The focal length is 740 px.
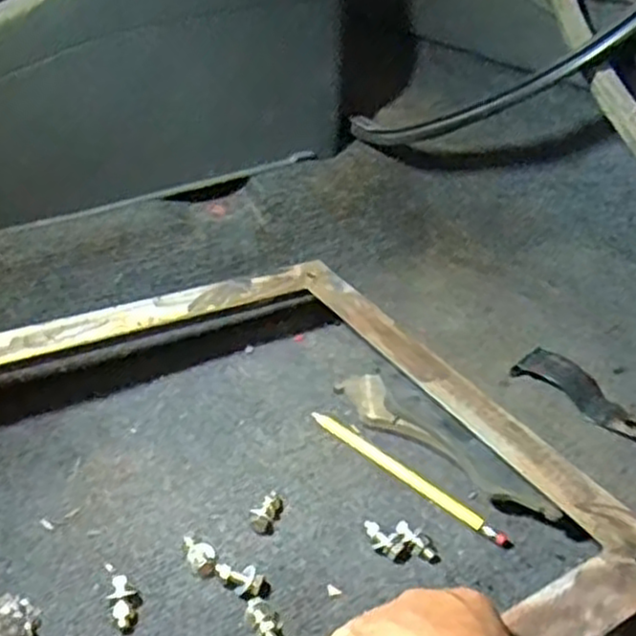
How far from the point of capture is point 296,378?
0.634m

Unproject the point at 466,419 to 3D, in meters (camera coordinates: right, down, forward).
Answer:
(0.104, 0.071, 0.523)

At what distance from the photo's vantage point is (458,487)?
0.540m

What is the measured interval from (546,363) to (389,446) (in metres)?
0.164

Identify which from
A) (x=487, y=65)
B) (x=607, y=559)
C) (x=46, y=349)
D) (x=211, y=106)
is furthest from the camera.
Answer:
(x=487, y=65)

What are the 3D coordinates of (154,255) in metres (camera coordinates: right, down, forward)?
(-0.146, -0.056, 0.662)

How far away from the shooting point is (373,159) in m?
0.804

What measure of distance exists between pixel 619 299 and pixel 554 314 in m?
0.063

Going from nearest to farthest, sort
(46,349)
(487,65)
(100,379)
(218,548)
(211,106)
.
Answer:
(218,548) → (46,349) → (100,379) → (211,106) → (487,65)

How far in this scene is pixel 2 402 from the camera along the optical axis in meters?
0.584

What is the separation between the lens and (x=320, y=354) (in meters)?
0.667

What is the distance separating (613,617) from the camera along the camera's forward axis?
0.396m

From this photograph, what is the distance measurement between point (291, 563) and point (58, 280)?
31.0 centimetres

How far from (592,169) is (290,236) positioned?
0.994 ft

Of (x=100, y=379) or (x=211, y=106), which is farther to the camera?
(x=211, y=106)

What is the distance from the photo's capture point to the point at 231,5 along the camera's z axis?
0.669 metres

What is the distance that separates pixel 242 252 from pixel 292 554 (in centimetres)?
32.1

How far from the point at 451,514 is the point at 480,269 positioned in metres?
0.347

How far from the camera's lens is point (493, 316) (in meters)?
0.730

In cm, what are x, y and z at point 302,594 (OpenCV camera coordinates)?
(-1.0, 17.2, 46.2)

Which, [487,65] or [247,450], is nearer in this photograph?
[247,450]

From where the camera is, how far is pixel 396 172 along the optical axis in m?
0.819

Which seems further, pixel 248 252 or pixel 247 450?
pixel 248 252
